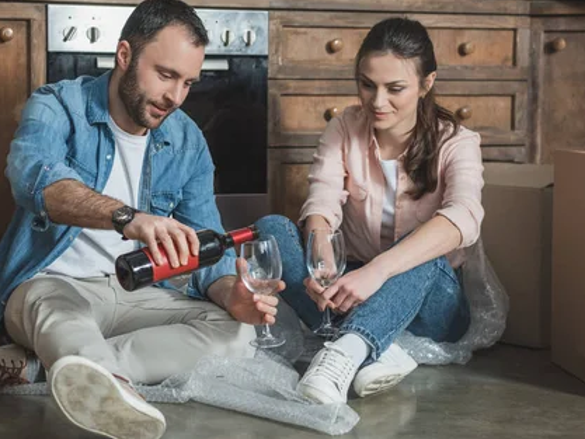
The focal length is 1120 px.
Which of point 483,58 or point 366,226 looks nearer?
point 366,226

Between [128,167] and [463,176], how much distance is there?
2.54 feet

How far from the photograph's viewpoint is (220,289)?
2519 mm

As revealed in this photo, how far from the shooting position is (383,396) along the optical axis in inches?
96.6

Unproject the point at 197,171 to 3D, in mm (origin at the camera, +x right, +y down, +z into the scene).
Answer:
(-224, -112, 2633)

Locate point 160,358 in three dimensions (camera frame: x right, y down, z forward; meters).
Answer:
(-0.28, 0.29, 2.38)

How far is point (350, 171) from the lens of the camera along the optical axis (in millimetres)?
2773

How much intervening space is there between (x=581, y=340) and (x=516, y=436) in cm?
52

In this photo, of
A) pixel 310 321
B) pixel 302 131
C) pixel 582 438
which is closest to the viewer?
pixel 582 438

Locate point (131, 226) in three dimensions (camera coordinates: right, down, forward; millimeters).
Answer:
(-295, 13, 2046)

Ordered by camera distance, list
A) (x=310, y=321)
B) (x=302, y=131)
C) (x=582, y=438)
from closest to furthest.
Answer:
(x=582, y=438) → (x=310, y=321) → (x=302, y=131)

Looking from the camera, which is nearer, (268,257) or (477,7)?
(268,257)

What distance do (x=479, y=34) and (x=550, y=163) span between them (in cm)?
45

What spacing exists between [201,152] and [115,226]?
582 millimetres

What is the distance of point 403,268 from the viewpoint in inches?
97.5

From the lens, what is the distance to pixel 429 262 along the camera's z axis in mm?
2578

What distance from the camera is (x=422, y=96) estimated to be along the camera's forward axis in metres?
2.73

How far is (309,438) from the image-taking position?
214 cm

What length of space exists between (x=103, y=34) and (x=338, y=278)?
1070mm

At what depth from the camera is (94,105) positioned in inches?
97.0

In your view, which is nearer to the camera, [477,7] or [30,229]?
[30,229]

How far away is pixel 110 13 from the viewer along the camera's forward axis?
9.84ft

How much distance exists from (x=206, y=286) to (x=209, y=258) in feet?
1.31
